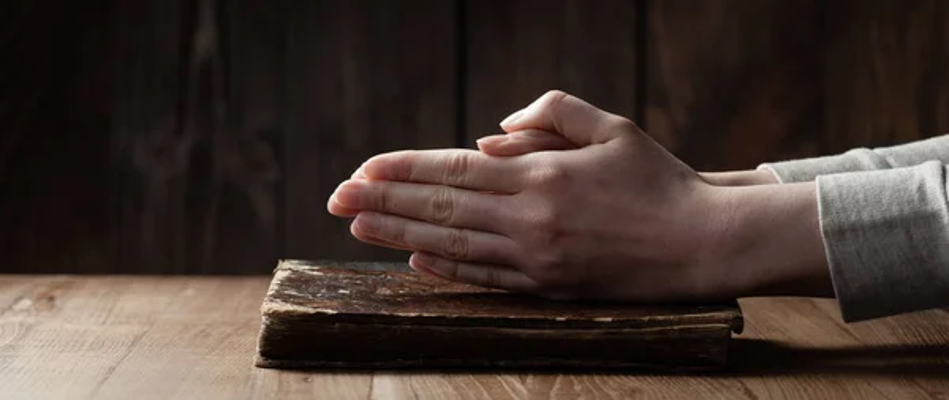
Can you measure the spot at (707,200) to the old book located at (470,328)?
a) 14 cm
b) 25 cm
a)
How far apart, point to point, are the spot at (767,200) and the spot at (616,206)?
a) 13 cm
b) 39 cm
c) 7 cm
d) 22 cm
c)
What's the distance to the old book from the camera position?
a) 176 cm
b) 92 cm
b)
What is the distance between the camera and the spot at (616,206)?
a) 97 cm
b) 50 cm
a)
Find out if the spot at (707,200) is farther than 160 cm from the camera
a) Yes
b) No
b)
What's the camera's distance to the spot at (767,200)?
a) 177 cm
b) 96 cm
b)
